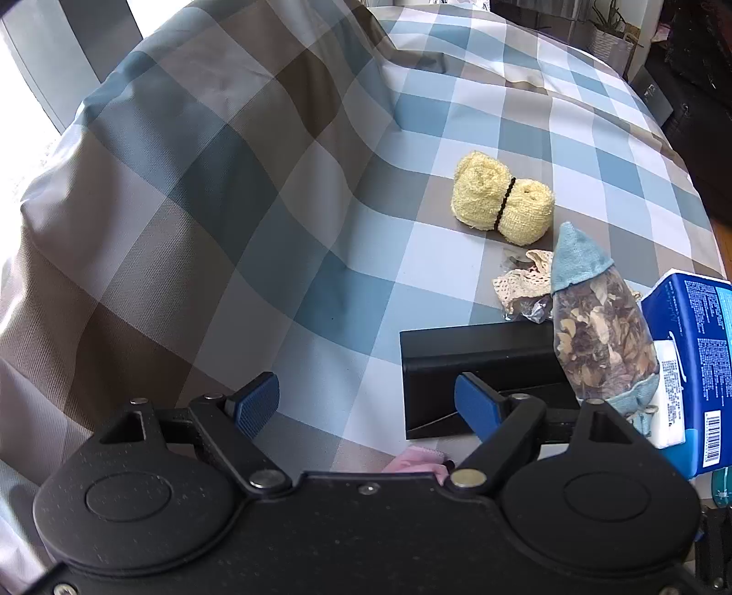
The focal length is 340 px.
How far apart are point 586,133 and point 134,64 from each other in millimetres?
443

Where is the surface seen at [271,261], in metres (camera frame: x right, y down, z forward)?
(-0.061, -0.024, 0.208)

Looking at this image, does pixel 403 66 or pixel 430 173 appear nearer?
pixel 430 173

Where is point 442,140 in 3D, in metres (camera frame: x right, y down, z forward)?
(0.076, -0.165, 0.324)

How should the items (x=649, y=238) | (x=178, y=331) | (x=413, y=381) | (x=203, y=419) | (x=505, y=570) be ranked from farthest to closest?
(x=649, y=238), (x=413, y=381), (x=178, y=331), (x=203, y=419), (x=505, y=570)

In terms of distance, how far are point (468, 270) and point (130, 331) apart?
0.23 m

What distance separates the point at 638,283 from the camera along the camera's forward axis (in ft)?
0.77

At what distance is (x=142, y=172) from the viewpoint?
5.10 inches

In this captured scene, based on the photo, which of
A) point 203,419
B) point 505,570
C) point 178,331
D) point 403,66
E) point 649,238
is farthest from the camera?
point 403,66

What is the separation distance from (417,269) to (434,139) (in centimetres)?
16.0

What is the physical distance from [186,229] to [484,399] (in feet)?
0.50

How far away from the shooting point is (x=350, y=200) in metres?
0.27

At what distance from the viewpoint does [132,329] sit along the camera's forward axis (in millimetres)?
128

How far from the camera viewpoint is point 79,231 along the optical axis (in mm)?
109

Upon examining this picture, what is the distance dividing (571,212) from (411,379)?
227mm

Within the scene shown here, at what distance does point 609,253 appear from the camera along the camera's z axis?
0.25 m

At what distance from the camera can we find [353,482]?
0.06 metres

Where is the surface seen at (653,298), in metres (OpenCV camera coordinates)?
(0.228, 0.000, 0.204)

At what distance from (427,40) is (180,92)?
1.317 feet

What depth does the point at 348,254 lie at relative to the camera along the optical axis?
262mm

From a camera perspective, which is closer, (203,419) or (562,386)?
(203,419)

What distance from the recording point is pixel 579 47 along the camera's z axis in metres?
0.70

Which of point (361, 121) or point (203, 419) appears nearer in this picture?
point (203, 419)
